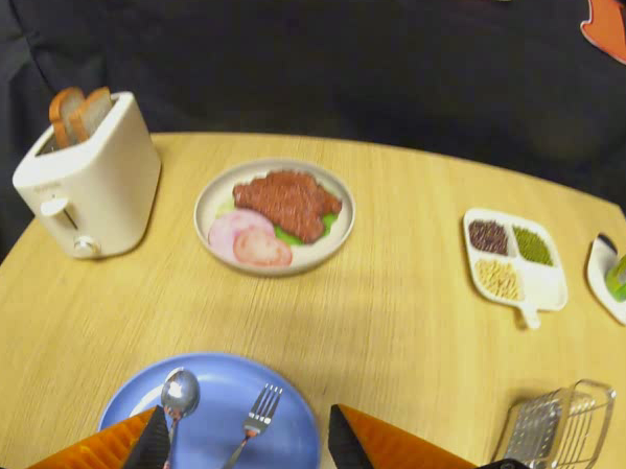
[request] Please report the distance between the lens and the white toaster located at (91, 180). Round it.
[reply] 31 cm
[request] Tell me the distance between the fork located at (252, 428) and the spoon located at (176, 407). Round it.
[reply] 8 cm
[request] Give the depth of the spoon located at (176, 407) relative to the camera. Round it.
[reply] 27 cm
